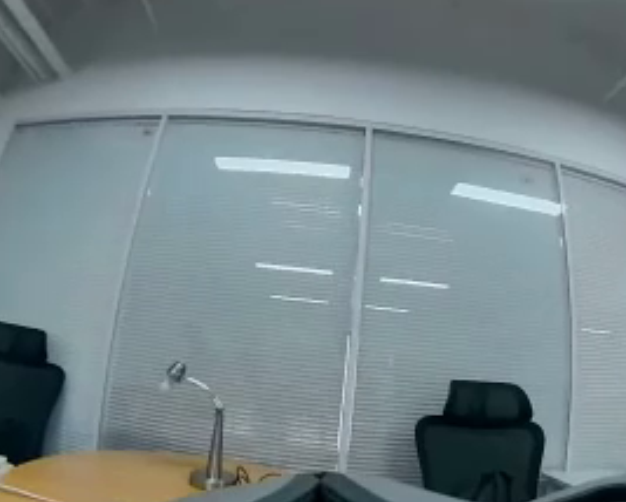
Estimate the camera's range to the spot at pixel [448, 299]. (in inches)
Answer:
about 59.9 in
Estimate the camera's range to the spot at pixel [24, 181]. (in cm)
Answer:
about 172.9 cm
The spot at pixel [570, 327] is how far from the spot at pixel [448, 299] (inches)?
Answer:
about 26.6 in
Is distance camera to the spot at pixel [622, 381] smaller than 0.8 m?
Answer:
no
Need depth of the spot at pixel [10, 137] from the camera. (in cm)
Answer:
about 183.7 cm
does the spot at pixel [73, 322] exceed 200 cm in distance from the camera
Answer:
no
